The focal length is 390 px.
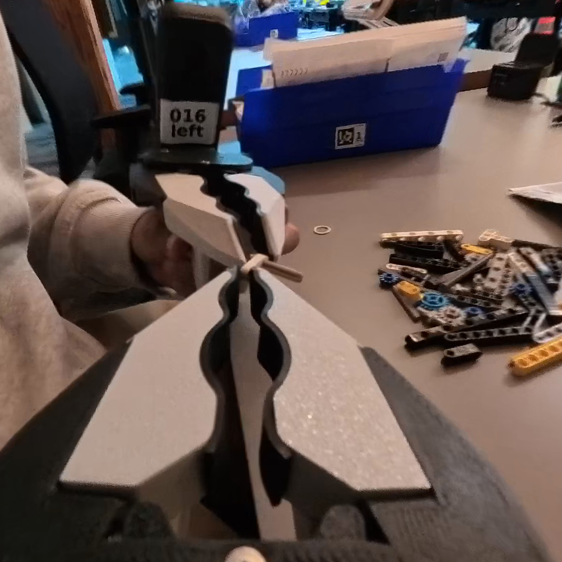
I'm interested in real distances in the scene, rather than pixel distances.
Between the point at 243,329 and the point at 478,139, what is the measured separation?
0.489 m

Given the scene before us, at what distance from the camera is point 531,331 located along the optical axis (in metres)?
0.260

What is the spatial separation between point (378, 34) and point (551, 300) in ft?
1.221

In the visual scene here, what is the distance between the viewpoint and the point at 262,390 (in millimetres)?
237

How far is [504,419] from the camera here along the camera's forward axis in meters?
0.215

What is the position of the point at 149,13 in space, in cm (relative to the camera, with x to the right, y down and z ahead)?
(-25.7, -50.6, 75.4)

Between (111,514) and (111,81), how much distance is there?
2.064 meters

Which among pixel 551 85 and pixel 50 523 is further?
pixel 551 85

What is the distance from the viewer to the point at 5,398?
6.97 inches

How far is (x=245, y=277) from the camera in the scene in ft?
0.461

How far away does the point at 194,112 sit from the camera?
0.860ft

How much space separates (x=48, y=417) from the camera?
7.0 cm

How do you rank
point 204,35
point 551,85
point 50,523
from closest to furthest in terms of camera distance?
point 50,523 < point 204,35 < point 551,85

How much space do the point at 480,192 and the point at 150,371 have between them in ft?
1.486

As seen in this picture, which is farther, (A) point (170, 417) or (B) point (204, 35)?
(B) point (204, 35)

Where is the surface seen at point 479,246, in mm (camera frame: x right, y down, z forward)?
(164, -26, 344)

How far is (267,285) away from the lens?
0.392 ft
